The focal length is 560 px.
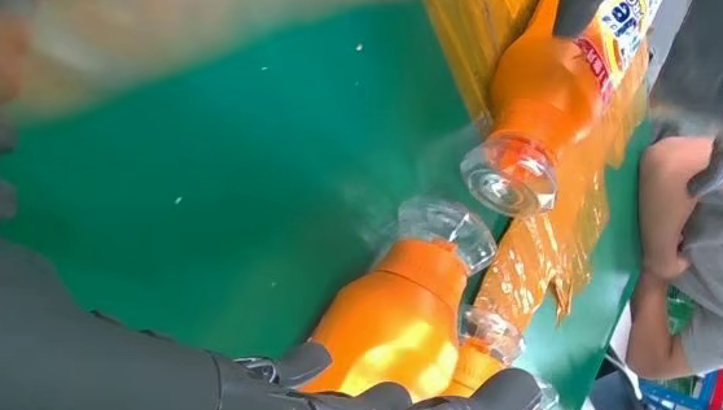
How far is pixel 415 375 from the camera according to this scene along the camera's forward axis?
0.928 ft

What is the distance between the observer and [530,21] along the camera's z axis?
42.0 cm

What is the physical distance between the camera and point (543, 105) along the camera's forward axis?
1.207ft

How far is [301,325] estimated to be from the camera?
30.7 centimetres

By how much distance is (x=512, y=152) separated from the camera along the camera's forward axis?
0.354 m

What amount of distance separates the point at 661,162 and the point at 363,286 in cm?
59.5

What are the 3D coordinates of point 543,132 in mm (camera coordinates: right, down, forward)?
(119, -46, 361)

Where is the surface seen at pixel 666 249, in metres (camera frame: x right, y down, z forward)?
(0.470, 0.068, 0.825)

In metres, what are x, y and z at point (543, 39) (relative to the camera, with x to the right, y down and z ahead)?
(0.123, -0.111, 0.377)

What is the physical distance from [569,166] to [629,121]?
0.603ft

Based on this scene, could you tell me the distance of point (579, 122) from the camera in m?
0.374

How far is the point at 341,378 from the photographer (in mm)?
273

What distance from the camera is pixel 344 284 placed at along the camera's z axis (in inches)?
12.83

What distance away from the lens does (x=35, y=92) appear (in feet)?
0.642

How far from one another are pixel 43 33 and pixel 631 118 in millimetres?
648
